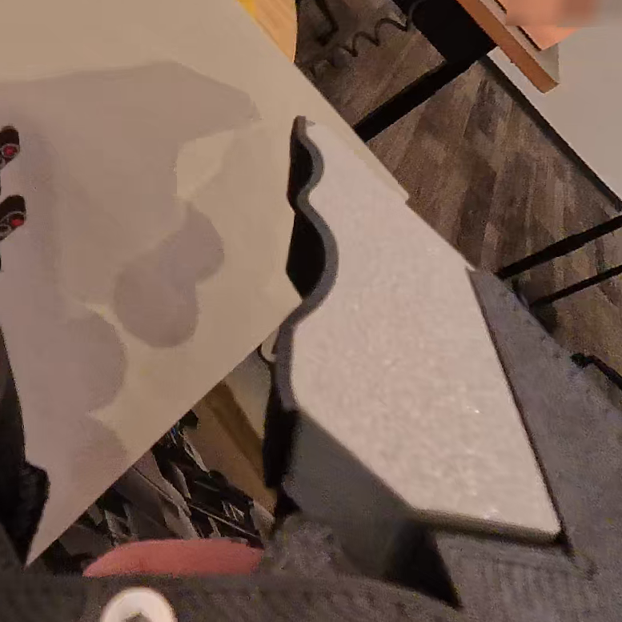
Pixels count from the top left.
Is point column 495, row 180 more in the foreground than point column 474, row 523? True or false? False.
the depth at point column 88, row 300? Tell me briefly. 155 millimeters or so.
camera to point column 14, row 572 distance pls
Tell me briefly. About 56 millimeters.
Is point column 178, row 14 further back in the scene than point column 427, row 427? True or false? True.
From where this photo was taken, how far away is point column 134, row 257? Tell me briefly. Depth: 157 millimeters.
